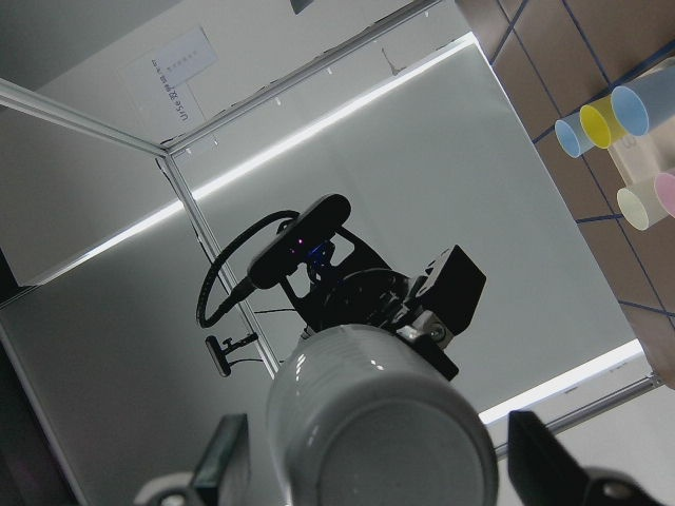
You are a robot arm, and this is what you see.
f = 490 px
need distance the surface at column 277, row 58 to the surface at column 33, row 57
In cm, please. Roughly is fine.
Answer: 134
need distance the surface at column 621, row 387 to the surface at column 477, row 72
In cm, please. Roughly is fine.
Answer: 156
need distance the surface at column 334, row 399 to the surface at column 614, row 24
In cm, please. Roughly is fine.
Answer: 84
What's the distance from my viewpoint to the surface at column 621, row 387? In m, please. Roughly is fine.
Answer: 1.33
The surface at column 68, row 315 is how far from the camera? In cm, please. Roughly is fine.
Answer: 255
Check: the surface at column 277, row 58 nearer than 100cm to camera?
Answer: nope
